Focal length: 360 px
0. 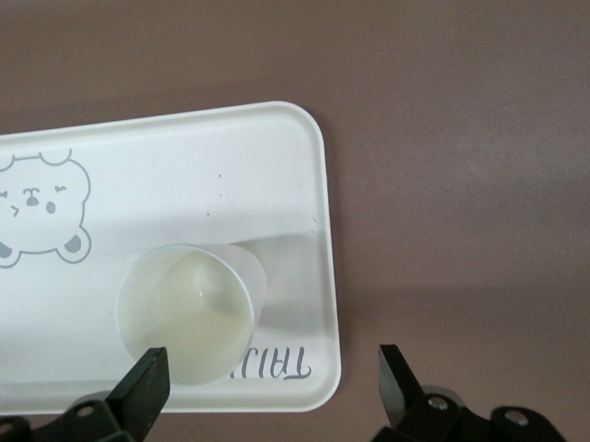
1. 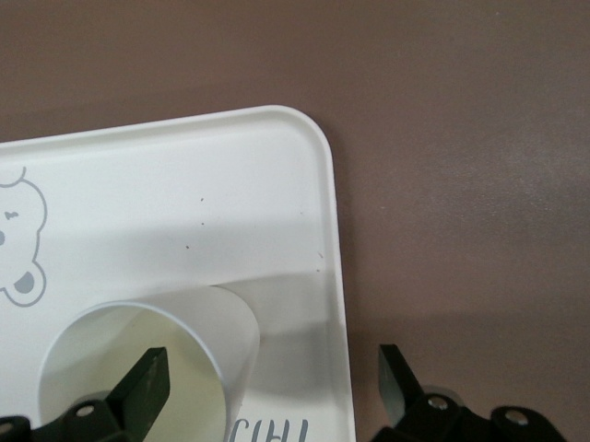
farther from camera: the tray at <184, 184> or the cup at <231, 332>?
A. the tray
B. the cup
A.
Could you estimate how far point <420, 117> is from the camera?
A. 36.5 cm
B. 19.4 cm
B.
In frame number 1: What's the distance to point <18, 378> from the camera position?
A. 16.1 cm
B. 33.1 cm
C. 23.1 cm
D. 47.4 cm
C.
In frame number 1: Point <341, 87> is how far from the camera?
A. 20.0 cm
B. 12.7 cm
A.
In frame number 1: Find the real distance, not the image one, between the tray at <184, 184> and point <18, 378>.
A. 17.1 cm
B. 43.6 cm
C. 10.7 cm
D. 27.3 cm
A.
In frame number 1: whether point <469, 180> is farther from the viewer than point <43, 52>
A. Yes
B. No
B.
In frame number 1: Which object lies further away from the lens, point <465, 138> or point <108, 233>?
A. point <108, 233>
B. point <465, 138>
A.
